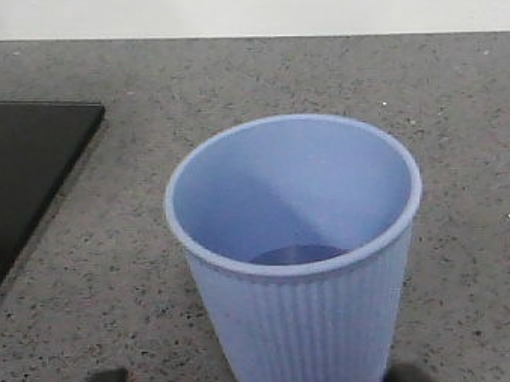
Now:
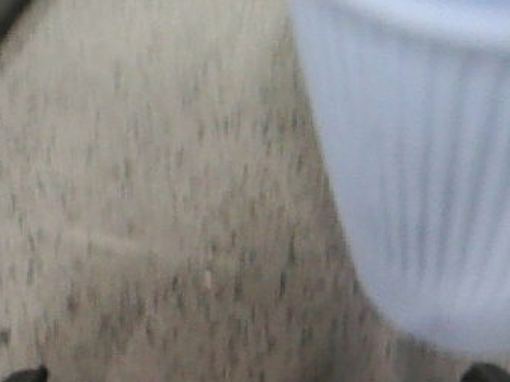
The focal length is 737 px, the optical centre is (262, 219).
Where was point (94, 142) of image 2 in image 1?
[77, 332]
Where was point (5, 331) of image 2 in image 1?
out of view
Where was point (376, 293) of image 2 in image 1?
out of view
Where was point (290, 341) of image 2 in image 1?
out of view
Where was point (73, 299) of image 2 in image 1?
out of view
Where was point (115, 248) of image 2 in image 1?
out of view
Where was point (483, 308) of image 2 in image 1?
out of view
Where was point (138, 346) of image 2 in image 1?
out of view
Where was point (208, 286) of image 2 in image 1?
out of view
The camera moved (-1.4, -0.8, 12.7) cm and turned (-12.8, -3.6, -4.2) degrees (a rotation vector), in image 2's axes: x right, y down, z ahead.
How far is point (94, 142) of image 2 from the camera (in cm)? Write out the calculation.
Match in image 1: (77, 332)
Lens distortion: small
Corrected for the turn = (77, 332) rotated by (12.8, 3.6, 4.2) degrees = (125, 154)
Shift in x = 125 − 94 = 31 px
Pixels from centre = 125 − 262 = -137 px
Depth = (focal length × move right − pixels from centre × move ahead) / shift = (737 × (-1.4) − (-137) × 12.7) / 31 = (-1031.8 − (-1739.9)) / 31 = 708.1 / 31 = 22.8 cm
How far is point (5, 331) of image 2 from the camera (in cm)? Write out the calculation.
Match in image 1: out of view, so can't triangulate
Depth by eye ≈ 19.0 cm
